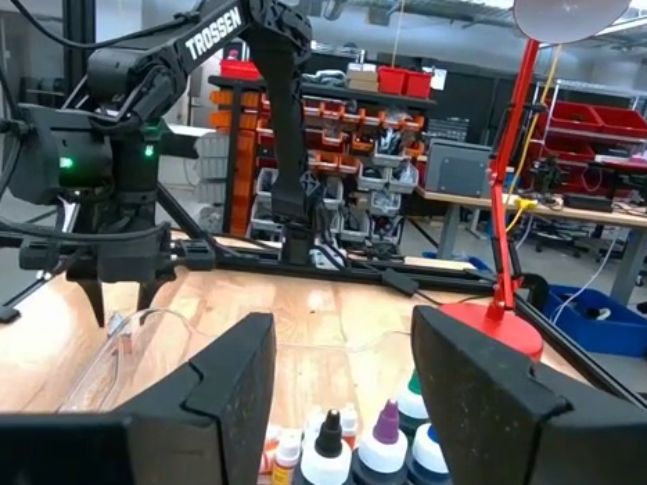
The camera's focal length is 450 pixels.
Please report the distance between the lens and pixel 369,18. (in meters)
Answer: 4.505m
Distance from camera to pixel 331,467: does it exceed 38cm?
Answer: Nope
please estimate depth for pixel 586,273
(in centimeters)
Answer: 340.1cm
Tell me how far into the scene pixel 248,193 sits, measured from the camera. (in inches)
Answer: 102.1in
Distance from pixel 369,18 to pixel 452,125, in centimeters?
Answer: 172.9cm
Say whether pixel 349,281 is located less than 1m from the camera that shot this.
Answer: Yep
